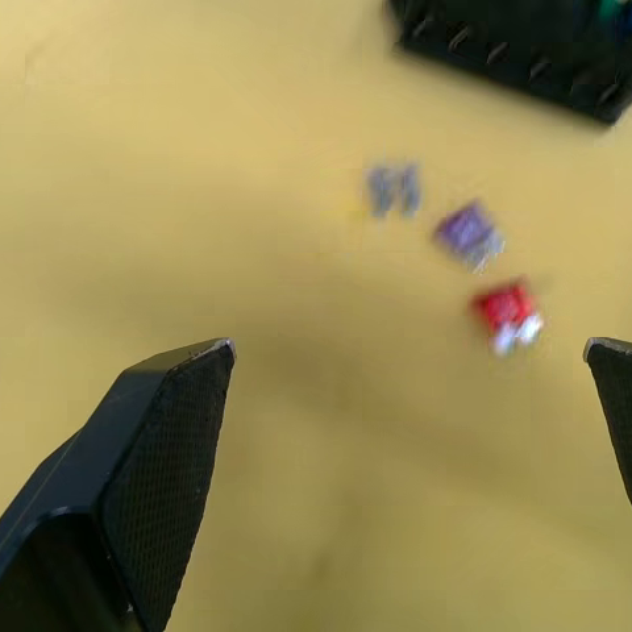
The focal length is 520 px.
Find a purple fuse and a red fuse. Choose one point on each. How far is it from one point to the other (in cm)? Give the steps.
Purple fuse: pixel (465, 231), depth ≈ 17.3 cm
Red fuse: pixel (507, 308), depth ≈ 16.0 cm
Difference in the image plane ≈ 2.8 cm
Depth difference = 17.3 - 16.0 = 1.3 cm
Straight-line distance = √(difference in the image plane² + depth difference²) = √(2.8² + 1.3²) = 3.1 cm
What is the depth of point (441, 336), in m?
0.154
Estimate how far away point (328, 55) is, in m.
0.200
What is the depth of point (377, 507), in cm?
11.2
